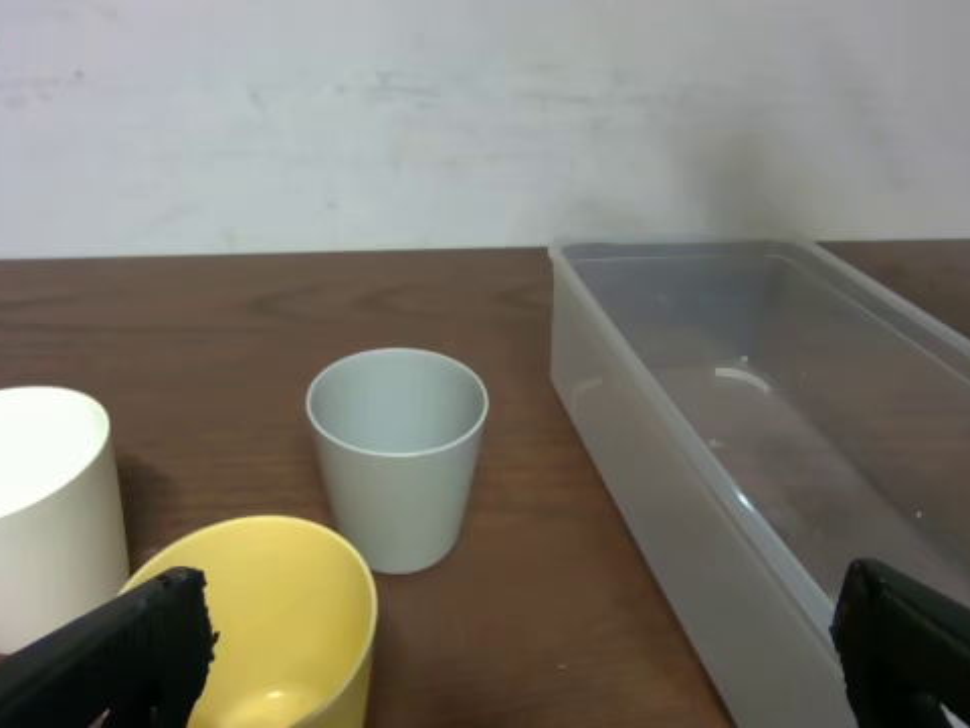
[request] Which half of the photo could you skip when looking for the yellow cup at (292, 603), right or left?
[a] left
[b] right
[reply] b
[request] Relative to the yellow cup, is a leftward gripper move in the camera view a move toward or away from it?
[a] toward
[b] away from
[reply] a
